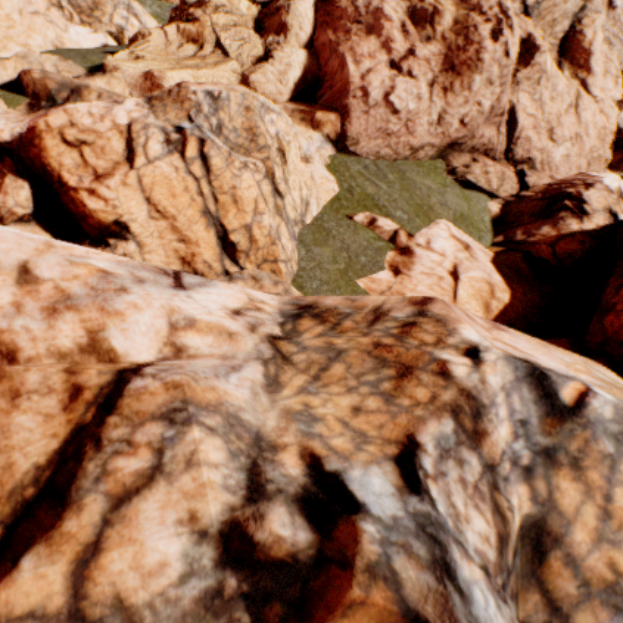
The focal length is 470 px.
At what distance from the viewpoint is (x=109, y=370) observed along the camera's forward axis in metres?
3.85

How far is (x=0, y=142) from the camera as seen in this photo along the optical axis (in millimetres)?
8681

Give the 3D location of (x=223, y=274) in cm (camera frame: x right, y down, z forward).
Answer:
(-194, -81, 996)

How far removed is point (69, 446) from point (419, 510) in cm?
270

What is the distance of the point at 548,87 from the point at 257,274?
13.8 metres

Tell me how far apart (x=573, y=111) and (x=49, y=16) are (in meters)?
18.9

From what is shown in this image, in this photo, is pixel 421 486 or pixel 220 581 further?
pixel 421 486

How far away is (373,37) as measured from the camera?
569 inches

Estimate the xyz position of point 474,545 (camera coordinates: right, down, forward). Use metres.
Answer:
(1.16, 1.70, 3.75)

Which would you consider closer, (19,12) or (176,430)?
(176,430)

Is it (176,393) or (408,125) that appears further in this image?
(408,125)

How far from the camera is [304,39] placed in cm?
1533

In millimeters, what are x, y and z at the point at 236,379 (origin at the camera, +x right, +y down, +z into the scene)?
(-689, 596, 4192)

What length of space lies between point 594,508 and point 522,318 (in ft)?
28.3

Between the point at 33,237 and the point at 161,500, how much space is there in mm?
2763

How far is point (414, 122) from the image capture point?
566 inches

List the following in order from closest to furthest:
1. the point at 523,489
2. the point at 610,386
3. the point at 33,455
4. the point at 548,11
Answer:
the point at 33,455, the point at 523,489, the point at 610,386, the point at 548,11

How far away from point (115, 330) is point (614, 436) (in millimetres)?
4773

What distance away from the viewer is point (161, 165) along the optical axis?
29.0ft

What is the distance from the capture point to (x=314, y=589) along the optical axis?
3181 millimetres

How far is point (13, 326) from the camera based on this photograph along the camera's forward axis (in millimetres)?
3967

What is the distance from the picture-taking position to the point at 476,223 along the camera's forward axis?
564 inches

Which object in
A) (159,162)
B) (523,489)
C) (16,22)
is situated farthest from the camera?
(16,22)
